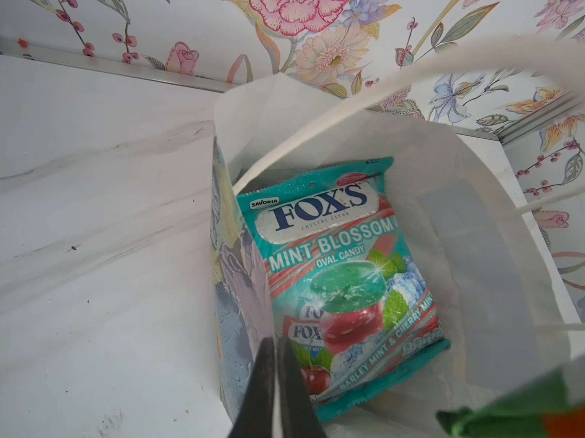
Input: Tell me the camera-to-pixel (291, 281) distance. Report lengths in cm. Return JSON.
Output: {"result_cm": 16.8}
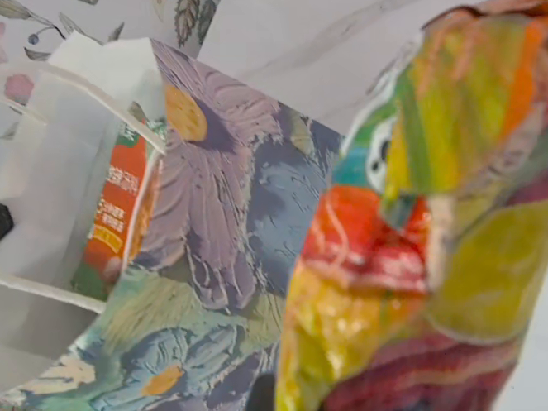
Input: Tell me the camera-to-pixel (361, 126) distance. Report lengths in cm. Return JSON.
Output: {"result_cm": 7.9}
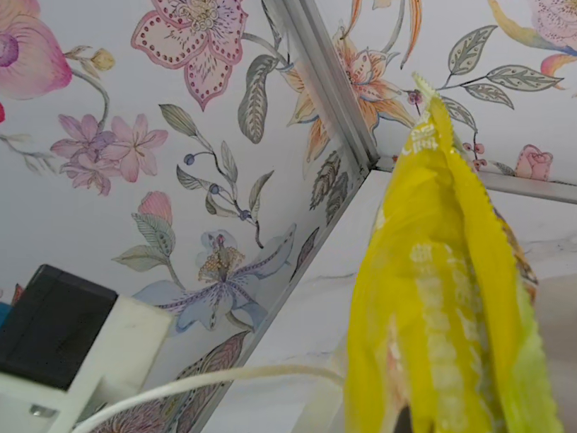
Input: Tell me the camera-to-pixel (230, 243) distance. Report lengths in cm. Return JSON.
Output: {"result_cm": 64.2}
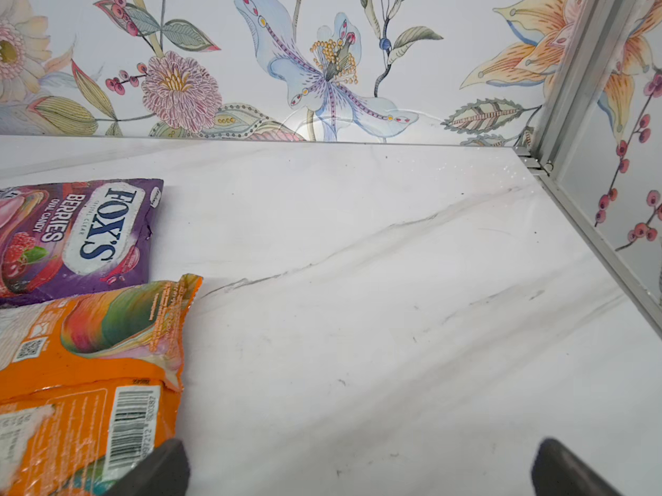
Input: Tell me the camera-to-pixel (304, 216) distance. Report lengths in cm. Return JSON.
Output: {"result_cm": 32.2}
